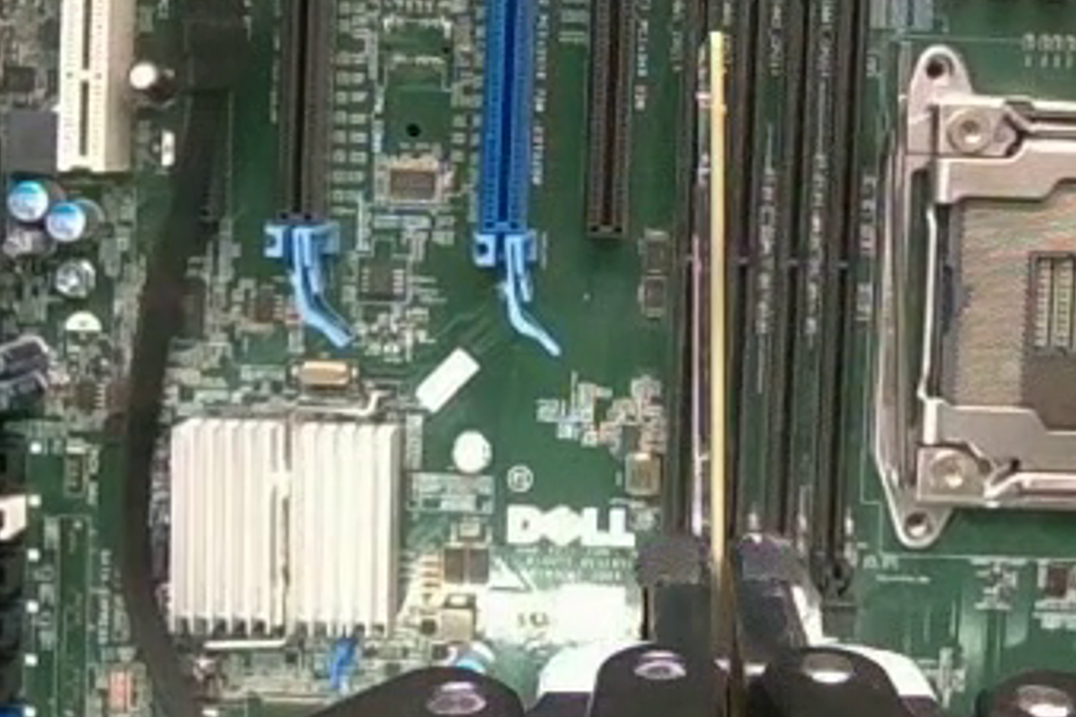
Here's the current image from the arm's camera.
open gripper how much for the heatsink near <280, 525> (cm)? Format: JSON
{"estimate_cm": 4.5}

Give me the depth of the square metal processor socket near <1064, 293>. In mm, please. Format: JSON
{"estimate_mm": 256}

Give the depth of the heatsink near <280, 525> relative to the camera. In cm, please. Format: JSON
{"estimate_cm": 25.2}

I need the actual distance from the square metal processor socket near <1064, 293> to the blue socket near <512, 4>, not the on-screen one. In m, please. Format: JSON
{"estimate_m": 0.127}

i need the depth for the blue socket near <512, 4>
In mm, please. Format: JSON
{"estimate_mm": 250}

